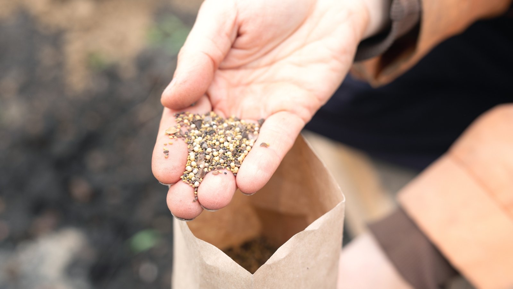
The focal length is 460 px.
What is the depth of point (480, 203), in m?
0.42
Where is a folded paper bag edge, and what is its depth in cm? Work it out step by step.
Position in the image: (276, 255)
Edges: (200, 255), (342, 208)
Apparent span = √((342 − 200)² + (255 − 208)²) = 150 px
True span ≈ 9.5 cm
Depth = focal length × true span ÷ apparent span = 460 × 9.5 ÷ 150 = 29.1 cm
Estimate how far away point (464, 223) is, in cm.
42.2
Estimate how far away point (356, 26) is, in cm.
41.7
